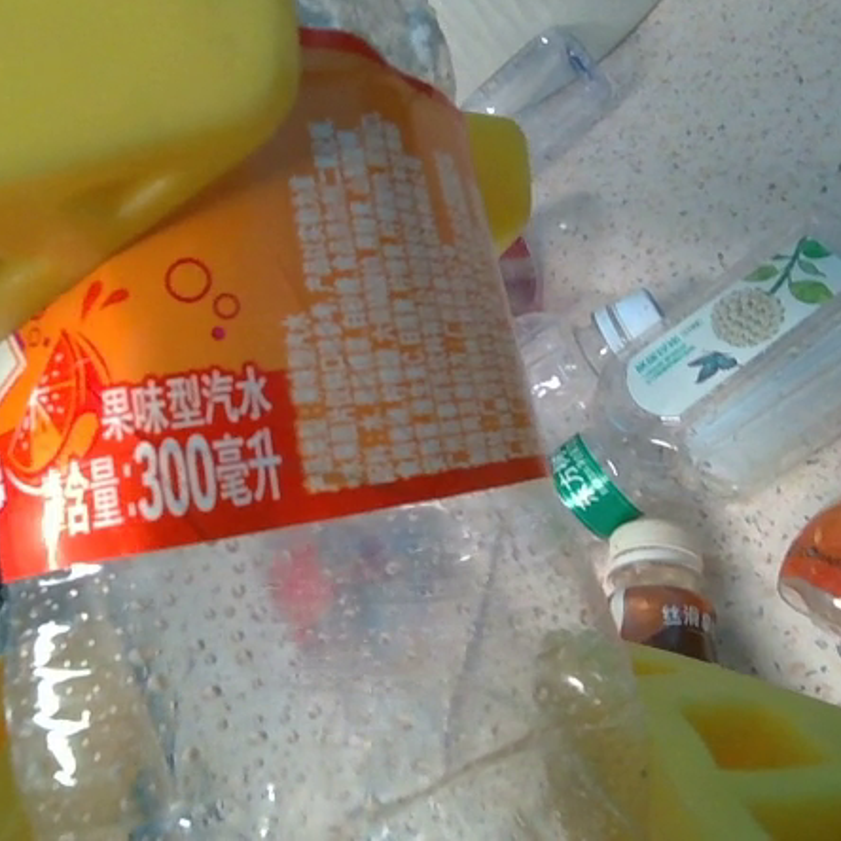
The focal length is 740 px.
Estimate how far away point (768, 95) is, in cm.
35.3
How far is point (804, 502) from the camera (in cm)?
26.1
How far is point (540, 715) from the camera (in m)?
0.06
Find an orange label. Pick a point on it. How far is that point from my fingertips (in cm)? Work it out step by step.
Where the fingertips would meet: at (347, 669), depth ≈ 9.3 cm
Orange label: at (288, 358), depth ≈ 5.9 cm
Ahead = object depth - fingertip depth = 5.9 - 9.3 = -3.4 cm
Right of the fingertips ≈ -0.5 cm
Down from the fingertips ≈ -3.7 cm
Total distance = √(ahead² + right² + down²) = √((-3.4)² + (-0.5)² + (-3.7)²) = 5.0 cm
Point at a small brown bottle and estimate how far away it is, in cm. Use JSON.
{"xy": [663, 612], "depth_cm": 24.4}
